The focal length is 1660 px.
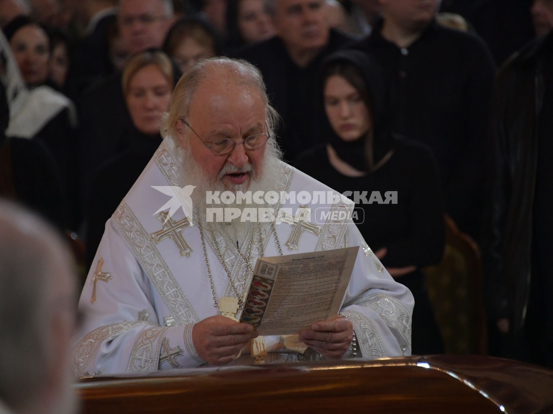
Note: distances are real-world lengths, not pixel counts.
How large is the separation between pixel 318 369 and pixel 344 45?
6.42 m

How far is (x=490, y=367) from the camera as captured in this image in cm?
471

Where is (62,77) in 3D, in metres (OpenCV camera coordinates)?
(-1.82, -1.10, 14.08)

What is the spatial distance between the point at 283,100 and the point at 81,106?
5.27 ft

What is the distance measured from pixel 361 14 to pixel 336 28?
8.21 ft

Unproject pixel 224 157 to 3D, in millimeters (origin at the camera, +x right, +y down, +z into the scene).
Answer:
(-202, -196, 6492)

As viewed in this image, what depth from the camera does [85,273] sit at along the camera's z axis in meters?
9.61

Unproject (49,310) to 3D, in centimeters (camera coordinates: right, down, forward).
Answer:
(-32, 15, 235)

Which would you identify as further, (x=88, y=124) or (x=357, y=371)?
(x=88, y=124)

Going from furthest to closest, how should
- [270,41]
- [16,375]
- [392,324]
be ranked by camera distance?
[270,41] → [392,324] → [16,375]

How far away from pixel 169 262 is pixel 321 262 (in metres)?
1.27

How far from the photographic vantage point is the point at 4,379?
2290mm

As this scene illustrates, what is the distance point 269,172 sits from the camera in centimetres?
670

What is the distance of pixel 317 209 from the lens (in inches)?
271

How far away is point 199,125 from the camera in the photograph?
6.58 m

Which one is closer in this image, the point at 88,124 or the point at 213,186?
the point at 213,186

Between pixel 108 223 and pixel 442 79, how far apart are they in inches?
154

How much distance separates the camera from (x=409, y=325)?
6536 mm

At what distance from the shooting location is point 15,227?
2243 mm

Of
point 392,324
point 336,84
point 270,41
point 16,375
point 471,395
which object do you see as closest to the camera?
point 16,375

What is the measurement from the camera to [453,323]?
1004 cm

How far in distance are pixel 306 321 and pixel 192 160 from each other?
4.11 feet

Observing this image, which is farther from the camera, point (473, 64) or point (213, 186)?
point (473, 64)
